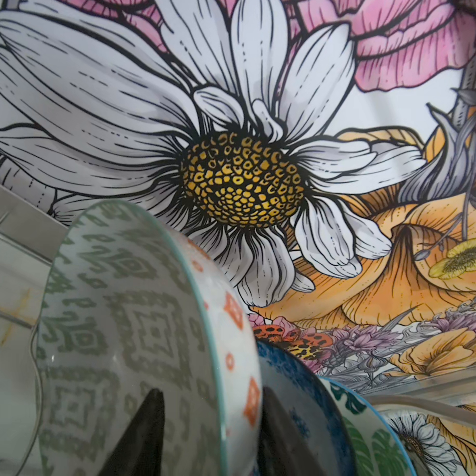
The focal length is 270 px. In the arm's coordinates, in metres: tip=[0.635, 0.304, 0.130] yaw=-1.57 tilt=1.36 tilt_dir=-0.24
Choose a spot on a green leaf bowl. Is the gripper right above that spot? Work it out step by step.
Green leaf bowl: at (371, 444)
Going straight down, the gripper lands at: (100, 440)
Gap right in the picture ≈ 0.152 m
Gap up in the picture ≈ 0.008 m
Picture right, in the arm's axes = (cos(yaw), sin(yaw)) = (cos(-1.57), sin(-1.57)) = (0.001, -1.000)
Picture up, in the arm's axes = (-sin(yaw), cos(yaw)) = (1.000, 0.001)
Move = gap right × picture right + gap up × picture up = 0.152 × (0.001, -1.000) + 0.008 × (1.000, 0.001) = (0.008, -0.152) m
New position = tip + move = (0.635, 0.304) + (0.008, -0.152) = (0.643, 0.152) m
Distance to move = √(0.008² + (-0.152)²) = 0.152 m
Lined up (within 0.02 m)? 0.152 ≥ 0.02, so no
